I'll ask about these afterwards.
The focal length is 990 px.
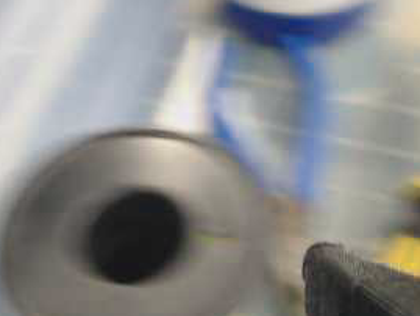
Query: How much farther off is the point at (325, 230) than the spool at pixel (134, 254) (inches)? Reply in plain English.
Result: Roughly 3.6 inches farther from the camera.
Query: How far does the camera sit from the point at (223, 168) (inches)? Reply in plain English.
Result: 11.8 inches.
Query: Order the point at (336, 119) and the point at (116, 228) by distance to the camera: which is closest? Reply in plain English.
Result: The point at (116, 228) is closer.
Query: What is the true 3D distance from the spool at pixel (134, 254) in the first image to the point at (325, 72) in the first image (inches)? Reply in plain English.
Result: They're about 6.9 inches apart.
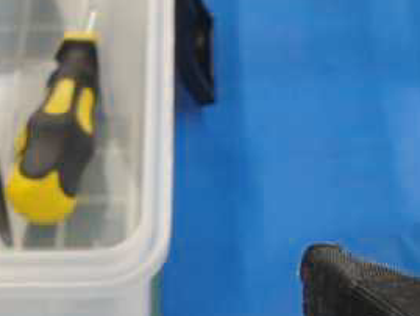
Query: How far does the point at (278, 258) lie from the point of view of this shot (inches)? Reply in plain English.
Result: Roughly 14.3 inches from the viewpoint.
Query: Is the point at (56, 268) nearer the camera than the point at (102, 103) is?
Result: yep
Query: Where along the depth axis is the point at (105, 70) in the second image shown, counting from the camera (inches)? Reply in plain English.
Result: The depth is 15.2 inches.
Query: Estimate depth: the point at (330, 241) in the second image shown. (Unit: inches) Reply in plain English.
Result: Approximately 14.5 inches.
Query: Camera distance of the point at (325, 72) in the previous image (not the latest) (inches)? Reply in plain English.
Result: Maybe 17.6 inches.
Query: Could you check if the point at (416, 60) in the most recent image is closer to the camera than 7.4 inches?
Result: nope
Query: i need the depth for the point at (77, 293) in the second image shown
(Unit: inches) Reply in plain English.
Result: Estimated at 10.6 inches.
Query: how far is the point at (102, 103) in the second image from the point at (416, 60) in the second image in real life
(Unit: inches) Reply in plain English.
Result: Straight line: 5.3 inches.
